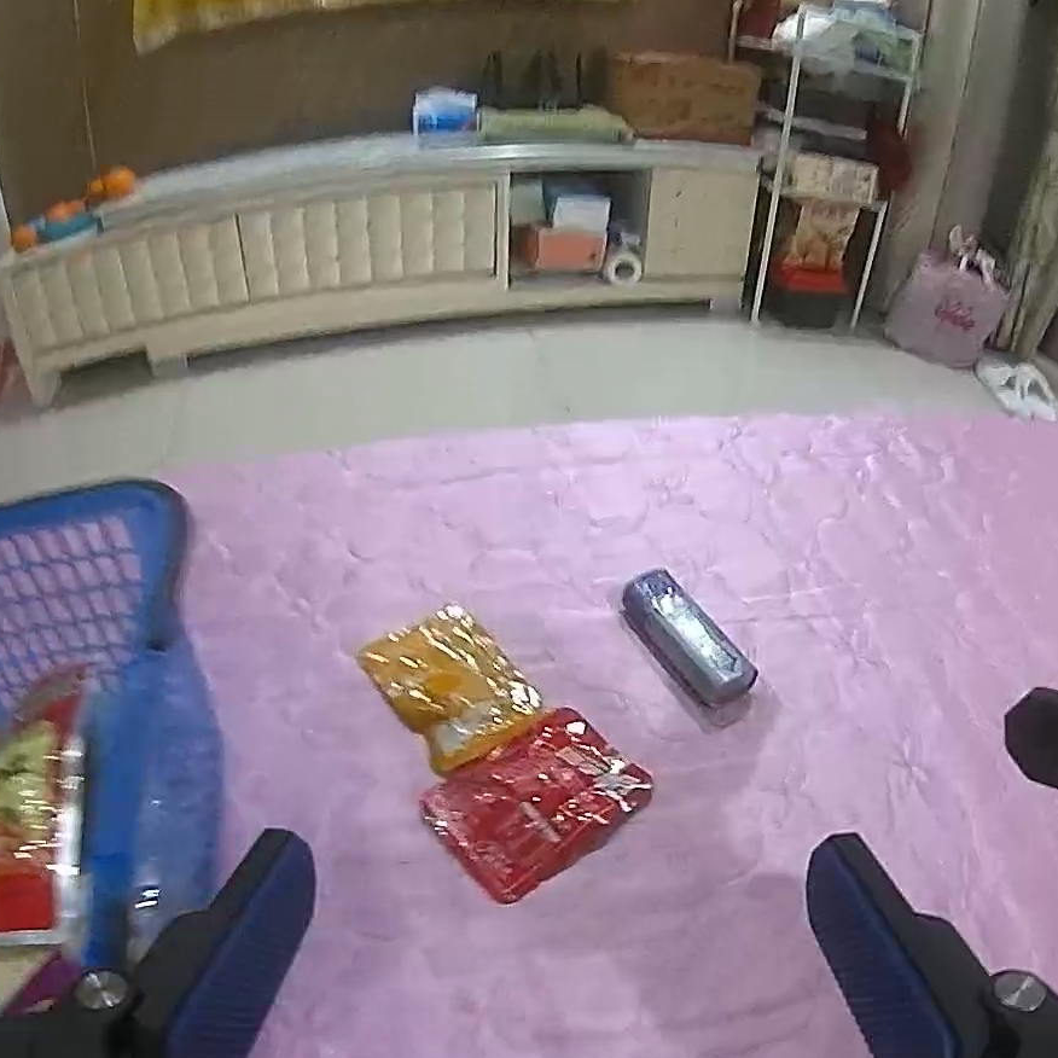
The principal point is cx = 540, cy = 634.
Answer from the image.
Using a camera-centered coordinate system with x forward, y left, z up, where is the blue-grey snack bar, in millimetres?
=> (348, -62, -4)
